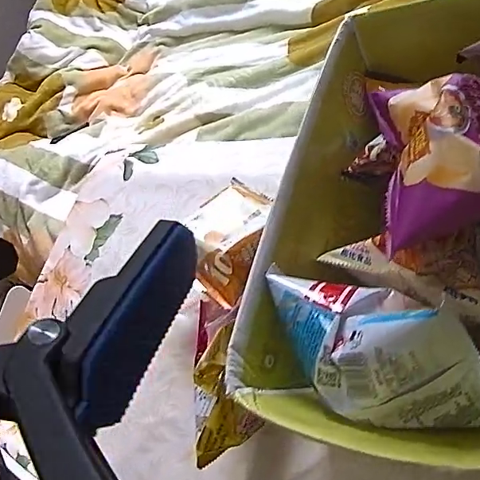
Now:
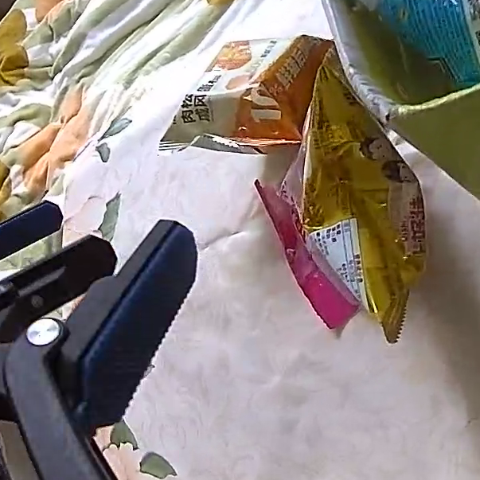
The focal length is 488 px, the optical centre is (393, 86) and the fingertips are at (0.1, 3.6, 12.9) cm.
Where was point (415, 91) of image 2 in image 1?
[275, 368]
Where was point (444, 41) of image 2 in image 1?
[303, 354]
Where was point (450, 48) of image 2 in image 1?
[305, 359]
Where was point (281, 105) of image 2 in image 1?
[233, 274]
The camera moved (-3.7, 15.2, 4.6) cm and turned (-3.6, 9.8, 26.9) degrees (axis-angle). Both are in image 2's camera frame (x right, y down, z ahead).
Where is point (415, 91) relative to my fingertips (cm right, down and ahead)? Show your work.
Match in image 1: (275, 368)
Lens distortion: too large to triangulate
Depth by eye ~ 17.7 cm
Right of the camera = (x - centre x) * depth / focal length = (415 - 393) * 17.7 / 488 = 0.8 cm
Down from the camera = (y - centre y) * depth / focal length = (91 - 86) * 17.7 / 488 = 0.2 cm
Offset = (right, down, depth) - fingertips = (0.8, 0.2, 17.7) - (0.1, 3.6, 12.9) = (0.7, -3.4, 4.8) cm
Would closing now pinch that exact spot? no
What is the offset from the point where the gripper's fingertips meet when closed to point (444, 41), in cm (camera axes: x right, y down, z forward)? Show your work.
Match in image 1: (303, 354)
Lens distortion: too large to triangulate
Depth by eye ~ 17.2 cm
Right of the camera = (x - centre x) * depth / focal length = (444 - 393) * 17.2 / 488 = 1.8 cm
Down from the camera = (y - centre y) * depth / focal length = (41 - 86) * 17.2 / 488 = -1.6 cm
Offset = (right, down, depth) - fingertips = (1.8, -1.6, 17.2) - (0.1, 3.6, 12.9) = (1.7, -5.2, 4.3) cm
Would closing now pinch that exact spot? no
